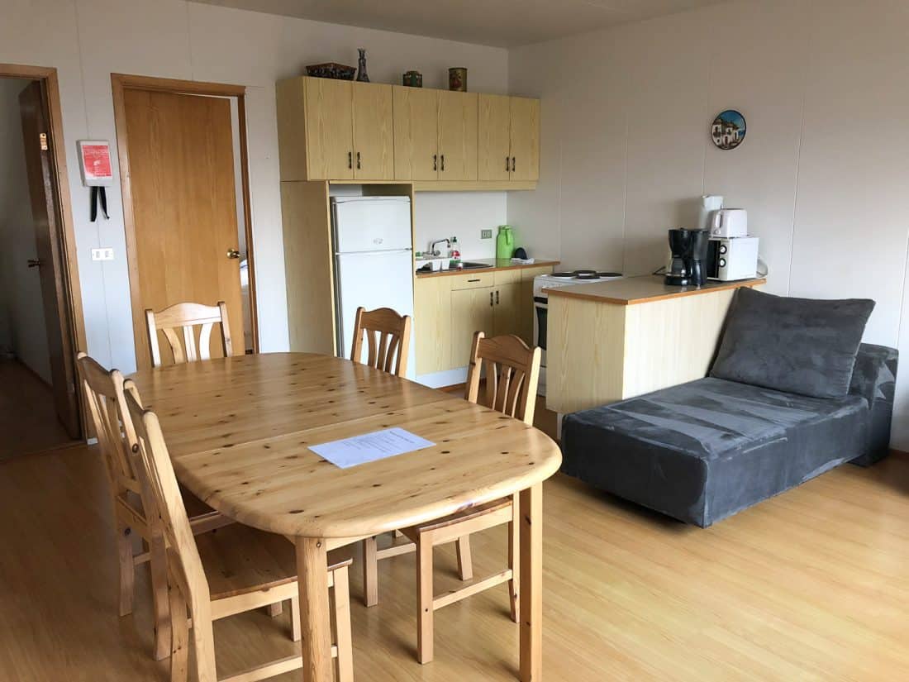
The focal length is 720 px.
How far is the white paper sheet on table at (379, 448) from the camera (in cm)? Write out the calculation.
Edges: (309, 448), (434, 443)
Actual size ≈ 35.6 cm
Size in pixels = sqrt((434 - 309)^2 + (448 - 443)^2) = 125 px
Depth = focal length * actual size / size in pixels = 720 * 35.6 / 125 = 205.1 cm
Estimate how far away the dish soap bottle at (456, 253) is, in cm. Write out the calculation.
Edges: (456, 236), (454, 269)
Actual size ≈ 26.8 cm
Size in pixels = sqrt((456 - 454)^2 + (269 - 236)^2) = 33 px
Depth = focal length * actual size / size in pixels = 720 * 26.8 / 33 = 584.7 cm
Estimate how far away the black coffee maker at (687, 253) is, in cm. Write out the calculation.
Edges: (687, 228), (687, 285)
Actual size ≈ 34.1 cm
Size in pixels = 285 - 228 = 57 px
Depth = focal length * actual size / size in pixels = 720 * 34.1 / 57 = 430.7 cm
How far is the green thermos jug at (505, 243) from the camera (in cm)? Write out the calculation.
Edges: (505, 224), (505, 261)
Actual size ≈ 31.1 cm
Size in pixels = 261 - 224 = 37 px
Depth = focal length * actual size / size in pixels = 720 * 31.1 / 37 = 605.2 cm
